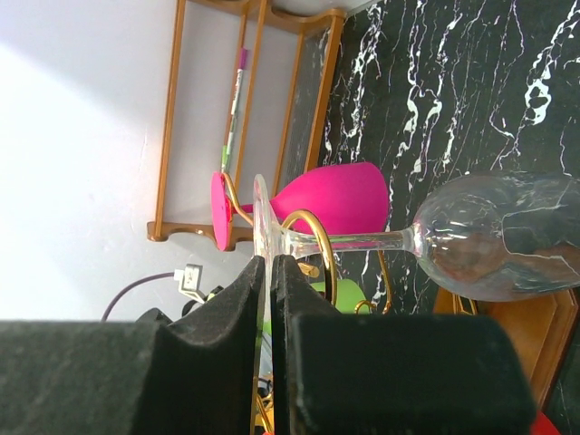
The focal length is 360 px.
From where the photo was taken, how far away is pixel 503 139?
1.213 feet

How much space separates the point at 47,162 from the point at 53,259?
20.5 centimetres

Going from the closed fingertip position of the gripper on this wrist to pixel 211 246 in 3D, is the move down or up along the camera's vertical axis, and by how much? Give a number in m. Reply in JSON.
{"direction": "down", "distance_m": 0.045}

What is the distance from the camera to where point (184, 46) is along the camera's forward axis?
729mm

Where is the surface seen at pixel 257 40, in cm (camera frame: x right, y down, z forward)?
(-6.0, -32.9, 64.7)

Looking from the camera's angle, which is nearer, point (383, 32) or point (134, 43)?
point (383, 32)

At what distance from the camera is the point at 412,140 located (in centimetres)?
48.8

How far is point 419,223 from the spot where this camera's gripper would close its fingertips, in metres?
0.097

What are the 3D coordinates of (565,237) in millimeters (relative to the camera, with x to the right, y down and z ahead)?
(143, 9, 184)

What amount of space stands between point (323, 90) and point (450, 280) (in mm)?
572

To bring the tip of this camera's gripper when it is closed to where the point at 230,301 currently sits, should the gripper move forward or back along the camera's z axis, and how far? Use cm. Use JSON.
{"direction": "back", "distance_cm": 5.5}

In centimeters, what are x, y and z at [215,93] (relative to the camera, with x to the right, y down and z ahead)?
(-16.5, -27.9, 78.0)

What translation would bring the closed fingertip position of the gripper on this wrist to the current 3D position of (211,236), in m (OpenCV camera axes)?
(-0.168, 0.017, 0.646)

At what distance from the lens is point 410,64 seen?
49.8cm

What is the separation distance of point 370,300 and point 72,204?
0.626m

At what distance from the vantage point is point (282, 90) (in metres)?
0.828

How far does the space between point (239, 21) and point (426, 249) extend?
74.3 centimetres

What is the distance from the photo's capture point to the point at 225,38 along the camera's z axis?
0.758 meters

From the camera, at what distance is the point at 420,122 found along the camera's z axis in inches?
18.72

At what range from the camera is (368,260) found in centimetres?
56.5

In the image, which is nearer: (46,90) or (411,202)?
(411,202)

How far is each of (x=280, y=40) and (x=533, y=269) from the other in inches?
29.93

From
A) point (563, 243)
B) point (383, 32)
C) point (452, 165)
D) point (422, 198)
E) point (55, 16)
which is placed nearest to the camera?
point (563, 243)

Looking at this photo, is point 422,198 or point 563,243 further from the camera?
point 422,198

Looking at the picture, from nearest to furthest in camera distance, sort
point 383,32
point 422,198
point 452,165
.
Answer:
point 452,165, point 422,198, point 383,32

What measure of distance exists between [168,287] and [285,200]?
586mm

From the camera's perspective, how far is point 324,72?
67.5 centimetres
